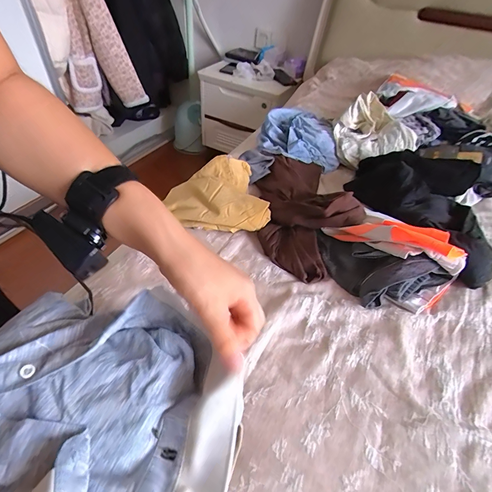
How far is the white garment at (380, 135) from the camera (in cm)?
76.8
